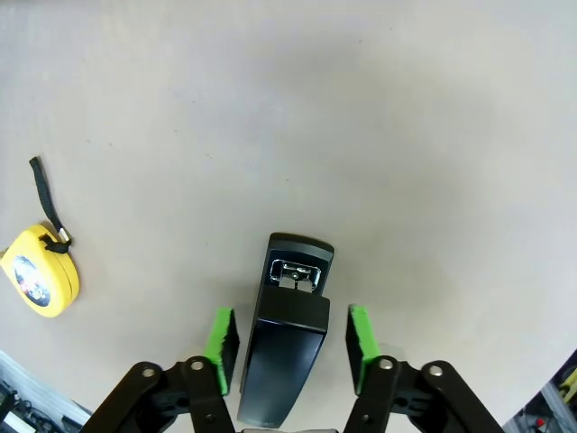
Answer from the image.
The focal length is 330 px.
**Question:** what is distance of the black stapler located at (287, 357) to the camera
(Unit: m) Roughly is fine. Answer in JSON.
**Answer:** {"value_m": 0.13}

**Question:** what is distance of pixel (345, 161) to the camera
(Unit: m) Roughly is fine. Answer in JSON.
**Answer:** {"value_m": 0.15}

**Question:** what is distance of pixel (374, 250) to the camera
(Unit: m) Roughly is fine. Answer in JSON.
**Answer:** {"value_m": 0.16}

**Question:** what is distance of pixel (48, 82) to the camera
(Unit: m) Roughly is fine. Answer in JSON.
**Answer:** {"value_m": 0.14}

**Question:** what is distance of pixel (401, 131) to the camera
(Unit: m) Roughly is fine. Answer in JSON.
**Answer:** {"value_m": 0.14}

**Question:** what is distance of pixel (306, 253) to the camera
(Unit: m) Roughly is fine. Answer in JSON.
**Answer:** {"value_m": 0.16}

